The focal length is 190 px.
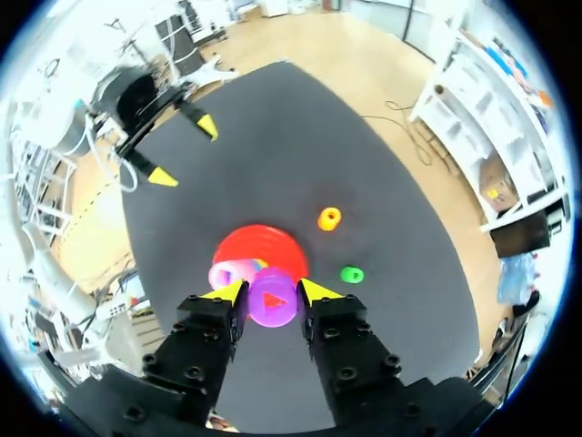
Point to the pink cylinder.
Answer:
(225,274)

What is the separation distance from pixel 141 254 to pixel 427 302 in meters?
0.660

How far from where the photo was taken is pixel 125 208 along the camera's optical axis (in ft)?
1.373

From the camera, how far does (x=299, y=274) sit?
30.9cm

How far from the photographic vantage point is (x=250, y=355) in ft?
0.974

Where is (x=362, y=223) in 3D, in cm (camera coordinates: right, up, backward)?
(15.6, -2.0, -34.0)

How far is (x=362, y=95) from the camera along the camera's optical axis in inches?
50.81

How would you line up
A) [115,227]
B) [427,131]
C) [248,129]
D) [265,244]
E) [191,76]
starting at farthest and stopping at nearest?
[191,76]
[115,227]
[427,131]
[248,129]
[265,244]

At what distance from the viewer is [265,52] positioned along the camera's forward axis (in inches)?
63.15

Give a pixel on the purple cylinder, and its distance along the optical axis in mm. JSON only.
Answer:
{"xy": [271, 301], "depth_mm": 95}

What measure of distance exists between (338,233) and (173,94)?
0.361 metres

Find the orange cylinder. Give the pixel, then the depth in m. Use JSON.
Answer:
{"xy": [329, 219], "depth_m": 0.300}

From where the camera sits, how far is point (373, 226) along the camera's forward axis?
33.6 cm

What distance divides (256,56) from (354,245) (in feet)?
7.257

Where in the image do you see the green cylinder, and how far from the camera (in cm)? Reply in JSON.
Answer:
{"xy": [352, 274], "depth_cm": 27.2}

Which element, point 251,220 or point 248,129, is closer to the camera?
point 251,220

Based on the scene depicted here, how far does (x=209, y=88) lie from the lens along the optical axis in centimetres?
152.5

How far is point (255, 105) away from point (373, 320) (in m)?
0.560

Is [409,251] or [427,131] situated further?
[427,131]

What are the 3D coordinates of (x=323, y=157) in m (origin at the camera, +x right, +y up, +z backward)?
(0.091, 0.116, -0.384)

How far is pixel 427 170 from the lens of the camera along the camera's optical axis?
106.5cm
